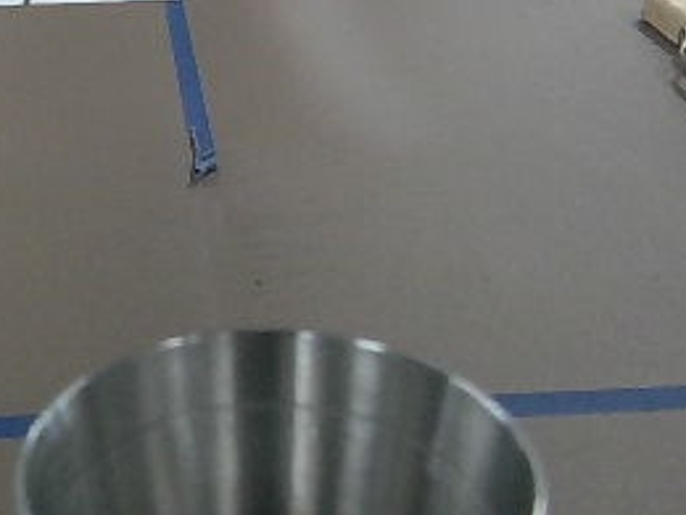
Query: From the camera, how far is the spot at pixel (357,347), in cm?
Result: Approximately 15.0 cm
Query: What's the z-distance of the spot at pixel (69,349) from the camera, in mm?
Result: Approximately 349 mm
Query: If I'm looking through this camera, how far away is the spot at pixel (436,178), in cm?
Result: Approximately 46.7 cm
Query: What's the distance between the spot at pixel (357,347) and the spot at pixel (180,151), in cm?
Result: Approximately 34.3 cm
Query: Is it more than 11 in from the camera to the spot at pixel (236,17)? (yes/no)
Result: Yes
